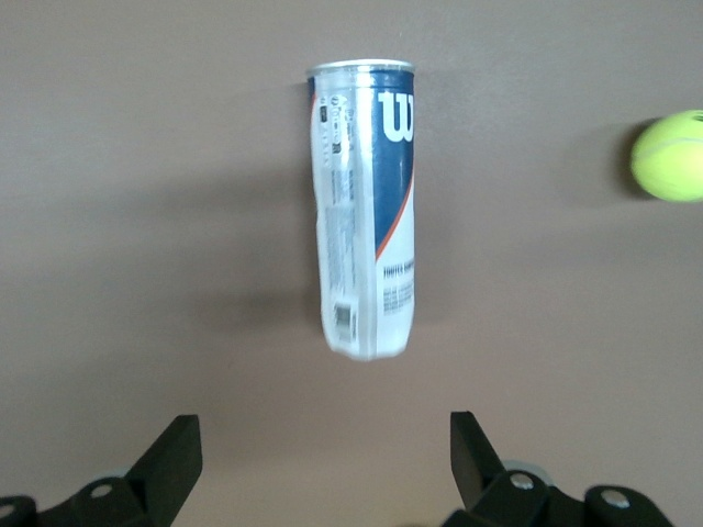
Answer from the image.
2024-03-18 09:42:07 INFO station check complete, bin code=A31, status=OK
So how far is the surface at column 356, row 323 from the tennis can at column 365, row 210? roughly 3.3in
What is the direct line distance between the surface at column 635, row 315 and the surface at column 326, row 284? roughly 11.3in
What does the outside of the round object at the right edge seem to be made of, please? Fuzzy felt
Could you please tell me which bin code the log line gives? The bin code in the log line is A31.
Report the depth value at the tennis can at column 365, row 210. roughly 11.3in
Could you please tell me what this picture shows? A white and blue tennis ball can lies on a plain beige-grey surface, with part of a yellow-green tennis ball at the right edge and two black gripper fingers at the bottom.
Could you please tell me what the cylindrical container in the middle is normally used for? It is normally used for storing tennis balls.
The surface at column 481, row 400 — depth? roughly 16.2in
